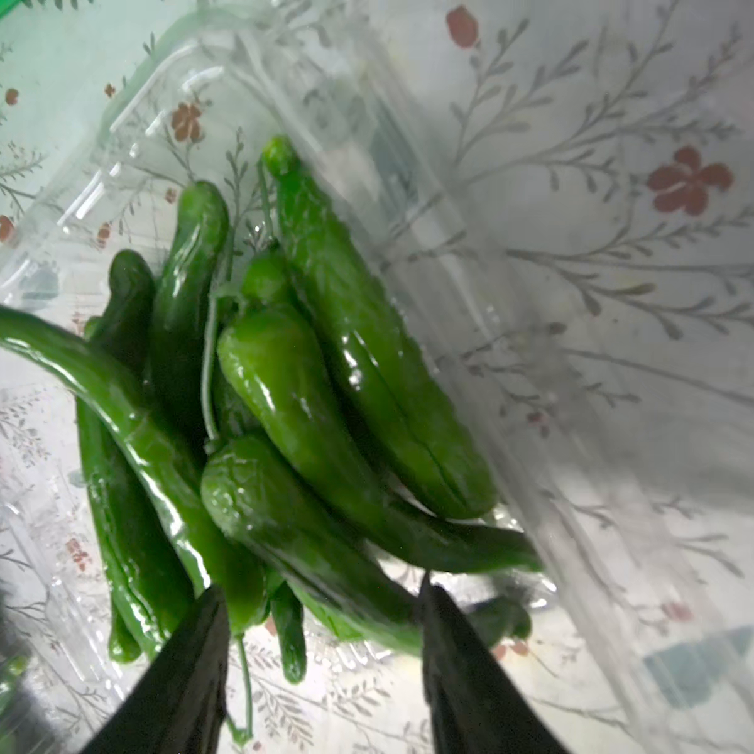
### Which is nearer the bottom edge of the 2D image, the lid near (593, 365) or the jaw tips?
the jaw tips

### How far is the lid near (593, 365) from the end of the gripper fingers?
~0.088 m

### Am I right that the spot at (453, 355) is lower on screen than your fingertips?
no

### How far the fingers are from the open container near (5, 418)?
~0.185 m

